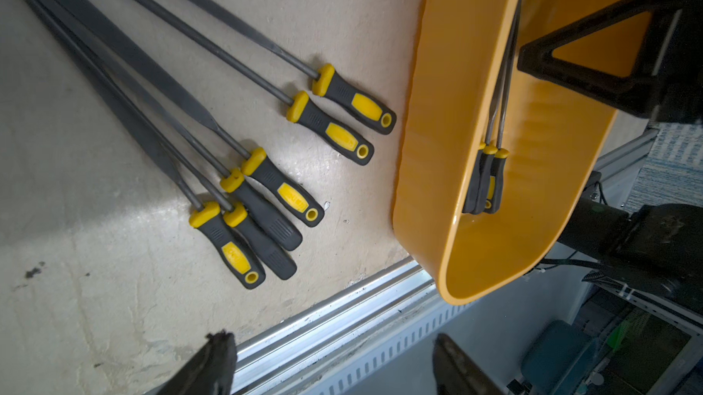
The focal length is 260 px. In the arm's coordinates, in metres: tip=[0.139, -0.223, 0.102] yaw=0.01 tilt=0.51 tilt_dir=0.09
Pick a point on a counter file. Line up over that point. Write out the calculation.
Counter file: pixel (283, 191)
Where the gripper would land: (273, 241)
Error right in the picture ~ 0.009 m
Error up in the picture ~ 0.028 m
Picture right, in the arm's axes = (cos(yaw), sin(yaw)) = (cos(0.01), sin(0.01)) = (1.000, 0.010)
Picture up, in the arm's axes = (-sin(yaw), cos(yaw)) = (-0.010, 1.000)
Move = error right * picture right + error up * picture up = 0.009 * (1.000, 0.010) + 0.028 * (-0.010, 1.000) = (0.009, 0.028) m
New position = tip + move = (0.139, -0.223) + (0.009, 0.028) = (0.148, -0.195) m
Length of the move = sqrt(0.009**2 + 0.028**2) = 0.029 m
Lined up already (within 0.02 m)? 0.029 >= 0.02, so no
